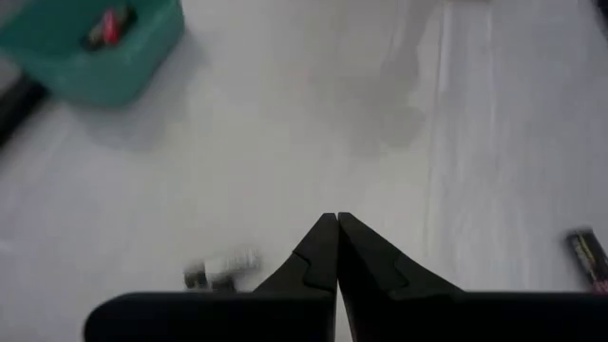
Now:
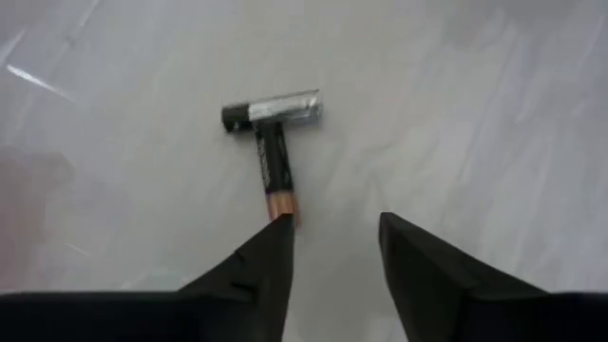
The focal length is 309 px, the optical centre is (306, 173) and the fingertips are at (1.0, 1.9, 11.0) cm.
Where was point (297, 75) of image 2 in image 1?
[238, 234]
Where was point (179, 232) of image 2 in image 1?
out of view
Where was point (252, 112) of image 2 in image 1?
[207, 272]
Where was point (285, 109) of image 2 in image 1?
[232, 265]
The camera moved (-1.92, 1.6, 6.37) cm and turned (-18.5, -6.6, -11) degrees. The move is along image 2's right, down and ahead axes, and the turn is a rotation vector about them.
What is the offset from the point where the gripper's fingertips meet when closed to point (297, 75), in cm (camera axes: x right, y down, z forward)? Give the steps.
Same point in image 1: (238, 234)
Lens distortion: small
Without the rotation = (238, 234) rotated by (18.5, 6.6, 11) degrees = (274, 123)
Shift in y = 123 - 75 = 48 px
Pixels from centre = 123 - 173 = -50 px
Depth = (focal length * move down - pixels from centre * move ahead) / shift = (309 * 1.6 - (-50) * 6.37) / 48 = (494.4 - (-318.5)) / 48 = 812.9 / 48 = 16.9 cm
Right of the camera = (x - centre x) * depth / focal length = (297 - 306) * 16.9 / 309 = -0.5 cm
Down from the camera = (y - centre y) * depth / focal length = (75 - 173) * 16.9 / 309 = -5.4 cm
Offset = (right, down, depth) - fingertips = (-0.5, -5.4, 16.9) - (1.0, 1.9, 11.0) = (-1.5, -7.3, 5.9) cm
Between the fingers? no
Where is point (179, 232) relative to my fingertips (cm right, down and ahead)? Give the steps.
Same point in image 1: out of view, so can't triangulate
Estimated depth ≈ 15.8 cm
Right of the camera = (x - centre x) * depth / focal length = (179 - 306) * 15.8 / 309 = -6.5 cm
Down from the camera = (y - centre y) * depth / focal length = (232 - 173) * 15.8 / 309 = 3.0 cm
Offset = (right, down, depth) - fingertips = (-6.5, 3.0, 15.8) - (1.0, 1.9, 11.0) = (-7.5, 1.1, 4.8) cm
Between the fingers? no
